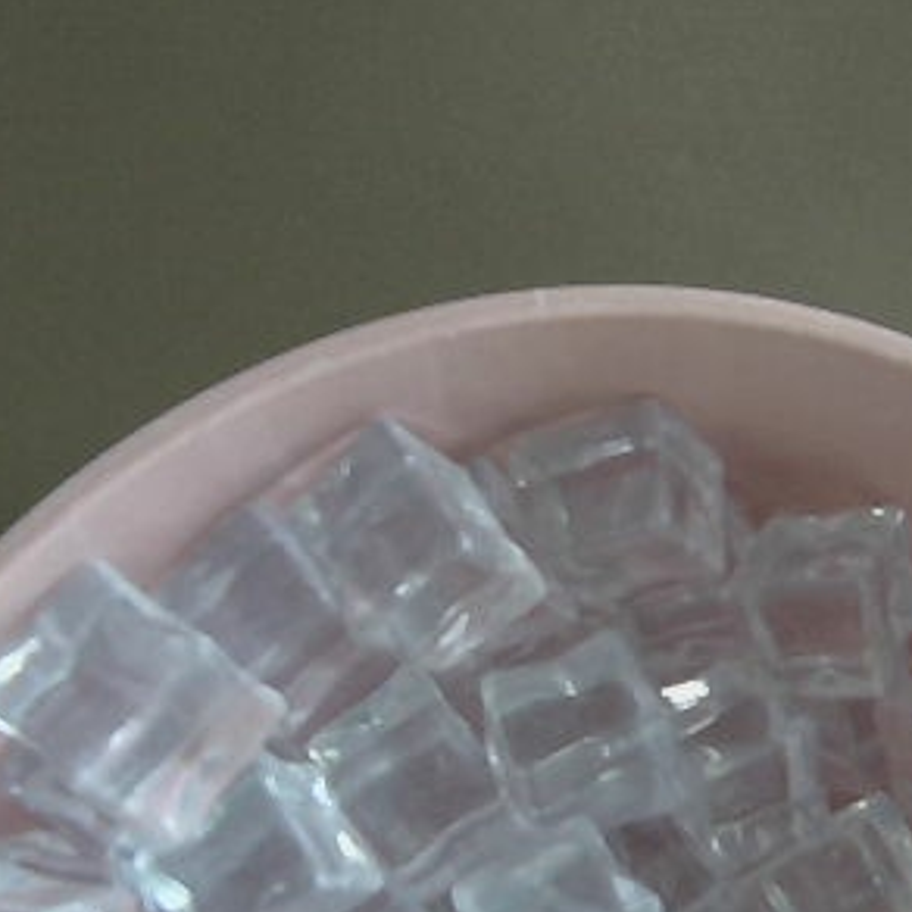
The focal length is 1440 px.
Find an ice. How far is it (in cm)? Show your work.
Position in the image: (135, 716)
Edges: (24, 632), (224, 786)
Apparent size = sqrt((224 - 24)^2 + (786 - 632)^2) = 252 px
Real size ≈ 2.8 cm
Depth = focal length * real size / apparent size = 1440 * 2.8 / 252 = 16.0 cm
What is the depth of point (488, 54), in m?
0.27
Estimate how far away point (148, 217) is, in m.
0.25
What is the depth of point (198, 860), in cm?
17.2
